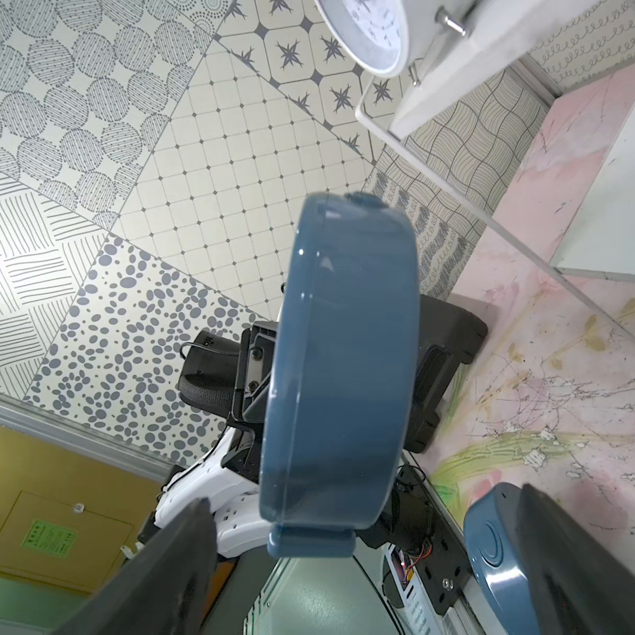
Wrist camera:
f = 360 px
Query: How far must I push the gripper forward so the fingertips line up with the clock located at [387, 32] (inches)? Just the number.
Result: 6.6
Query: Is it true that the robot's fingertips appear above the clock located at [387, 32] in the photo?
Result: no
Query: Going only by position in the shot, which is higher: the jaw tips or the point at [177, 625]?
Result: the jaw tips
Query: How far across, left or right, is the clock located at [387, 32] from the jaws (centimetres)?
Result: right by 1.1
